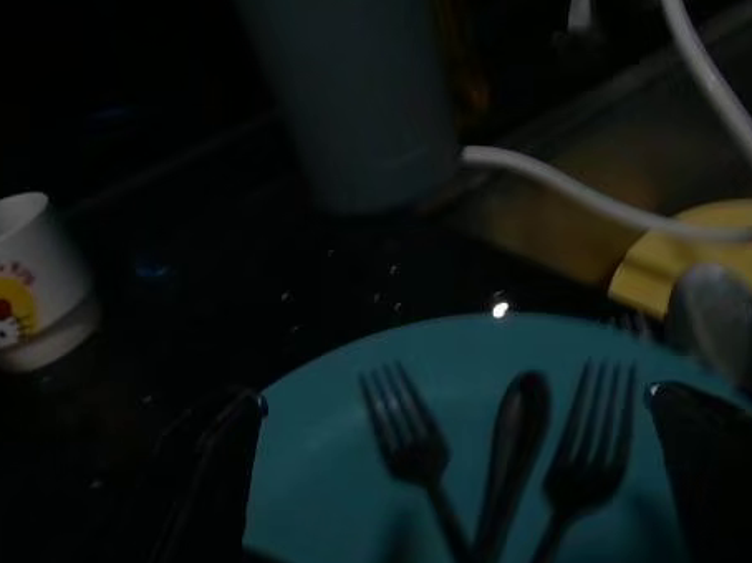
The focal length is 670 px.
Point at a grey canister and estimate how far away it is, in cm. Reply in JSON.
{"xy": [343, 28], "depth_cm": 36.9}
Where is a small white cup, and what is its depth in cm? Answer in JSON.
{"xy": [5, 285], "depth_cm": 35.9}
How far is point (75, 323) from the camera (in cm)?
39.4
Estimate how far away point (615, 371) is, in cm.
24.3
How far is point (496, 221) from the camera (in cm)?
50.6
